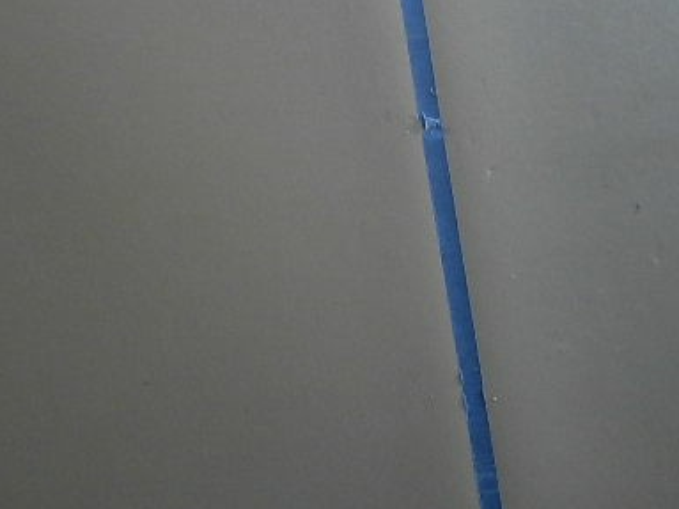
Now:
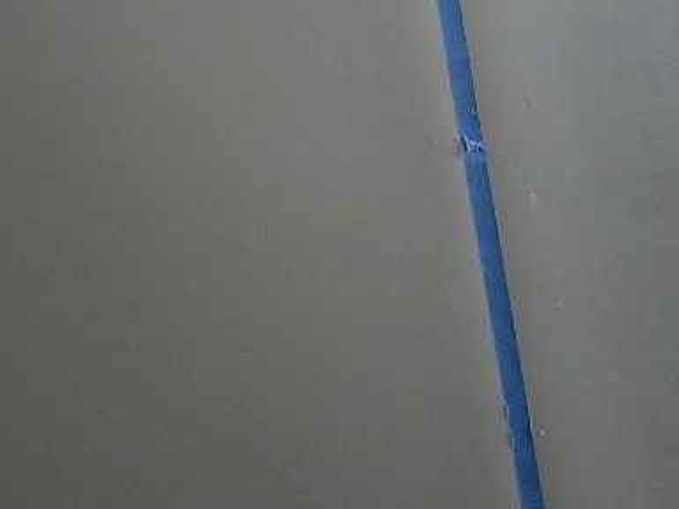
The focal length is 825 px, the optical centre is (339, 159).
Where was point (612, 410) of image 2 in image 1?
[561, 376]
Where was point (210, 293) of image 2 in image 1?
[177, 261]
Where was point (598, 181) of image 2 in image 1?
[550, 157]
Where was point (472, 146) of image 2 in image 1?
[430, 123]
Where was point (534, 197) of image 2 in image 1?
[489, 172]
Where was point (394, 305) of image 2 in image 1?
[354, 275]
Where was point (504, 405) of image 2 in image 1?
[458, 370]
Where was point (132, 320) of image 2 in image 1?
[102, 286]
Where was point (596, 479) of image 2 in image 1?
[545, 442]
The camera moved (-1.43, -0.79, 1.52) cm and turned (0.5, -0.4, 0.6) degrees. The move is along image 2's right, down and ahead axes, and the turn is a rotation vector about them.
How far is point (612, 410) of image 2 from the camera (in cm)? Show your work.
In image 1: (561, 376)
Lens distortion: small
Without the rotation = (561, 376) rotated by (-0.5, 0.4, -0.6) degrees = (570, 382)
Disparity in x = 570 − 612 = -42 px
Pixels from centre = 570 − 339 = 231 px
Depth = (focal length × move right − pixels from centre × move ahead) ÷ disparity = (825 × (-1.43) − 231 × 1.52) ÷ (-42) = (-1179.75 − 351.12) ÷ (-42) = -1530.87 ÷ (-42) = 36.4 cm
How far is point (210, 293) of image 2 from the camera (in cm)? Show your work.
In image 1: (177, 261)
Lens distortion: small
Without the rotation = (177, 261) rotated by (-0.5, 0.4, -0.6) degrees = (184, 270)
Disparity in x = 184 − 210 = -26 px
Pixels from centre = 184 − 339 = -155 px
Depth = (focal length × move right − pixels from centre × move ahead) ÷ disparity = (825 × (-1.43) − (-155) × 1.52) ÷ (-26) = (-1179.75 − (-235.6)) ÷ (-26) = -944.15 ÷ (-26) = 36.3 cm
